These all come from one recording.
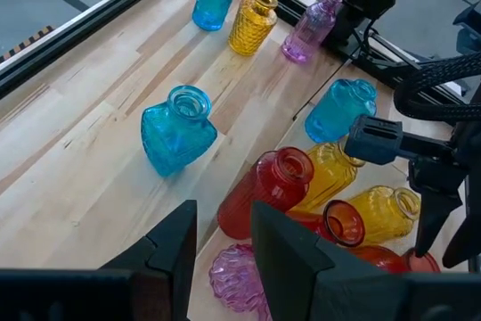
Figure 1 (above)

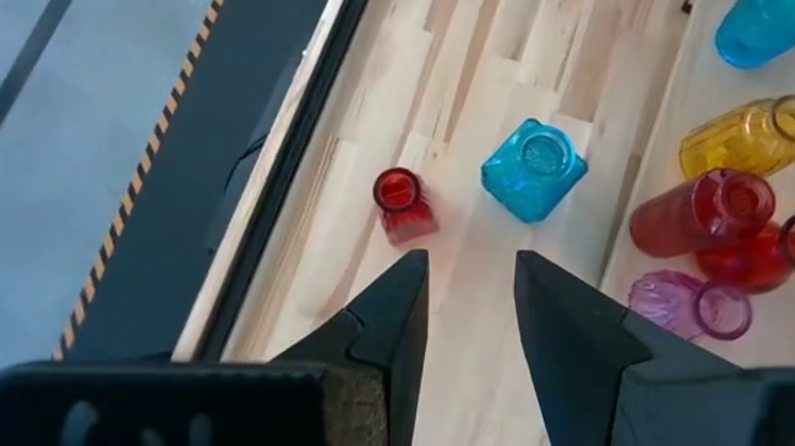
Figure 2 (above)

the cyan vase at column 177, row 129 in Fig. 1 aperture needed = 7.7 cm
